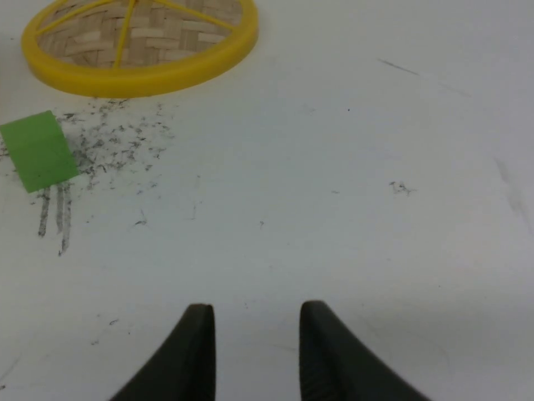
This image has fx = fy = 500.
Side to side, the width of the green cube at pixel column 32, row 135 is about 1.3 inches.
Between the steamer basket at pixel column 109, row 48 and the green cube at pixel column 32, row 135, the more distant from the lens is the steamer basket.
